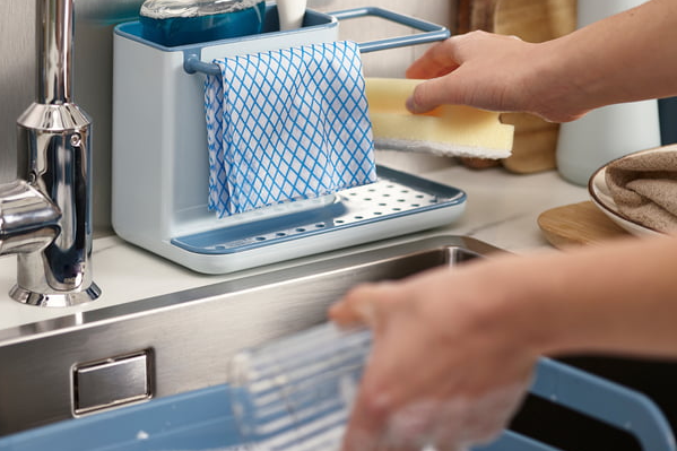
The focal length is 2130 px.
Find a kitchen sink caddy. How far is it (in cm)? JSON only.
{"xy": [183, 158], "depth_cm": 130.1}
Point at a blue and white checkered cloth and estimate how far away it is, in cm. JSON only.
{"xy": [286, 126], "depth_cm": 131.6}
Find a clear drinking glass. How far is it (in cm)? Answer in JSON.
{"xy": [298, 405], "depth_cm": 99.5}
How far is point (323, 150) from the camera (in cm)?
133.7
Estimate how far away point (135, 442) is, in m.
1.150
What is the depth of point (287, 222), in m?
1.358
